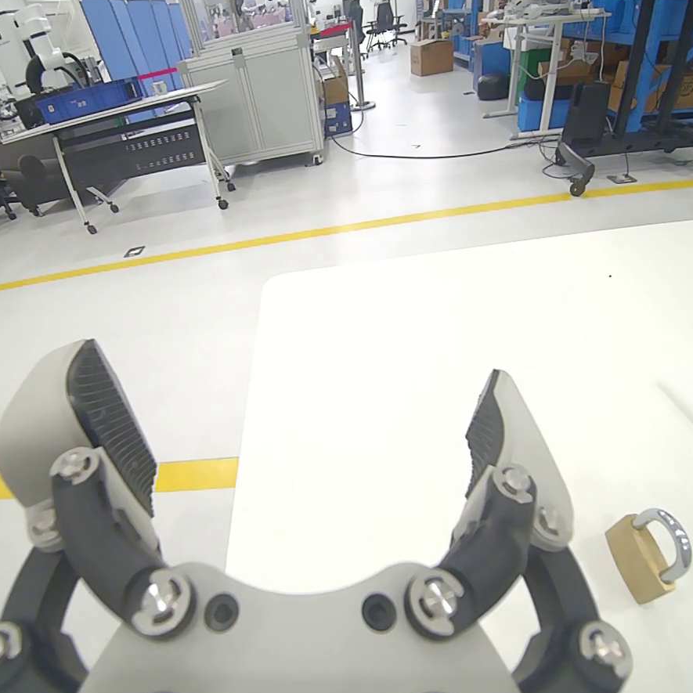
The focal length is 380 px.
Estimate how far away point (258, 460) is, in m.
0.327
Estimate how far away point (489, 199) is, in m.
2.102
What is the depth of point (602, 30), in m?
2.248
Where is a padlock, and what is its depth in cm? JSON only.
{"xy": [643, 561], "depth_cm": 20.3}
